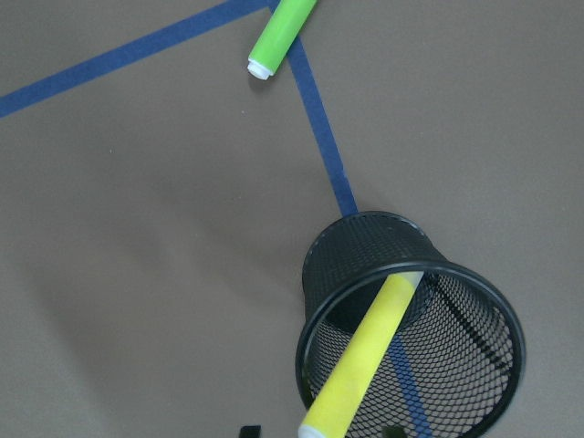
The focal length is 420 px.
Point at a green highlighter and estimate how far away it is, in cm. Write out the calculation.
Location: (290, 14)
Edges: (265, 26), (291, 42)
Size in the image = sqrt((291 - 265)**2 + (42 - 26)**2) = 31 px
Physical size ~ 1.5 cm
Depth = focal length * physical size / size in the image = 420 * 1.5 / 31 = 20.3 cm
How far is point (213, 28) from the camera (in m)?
0.225
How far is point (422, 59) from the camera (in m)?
0.227
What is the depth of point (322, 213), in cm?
24.9
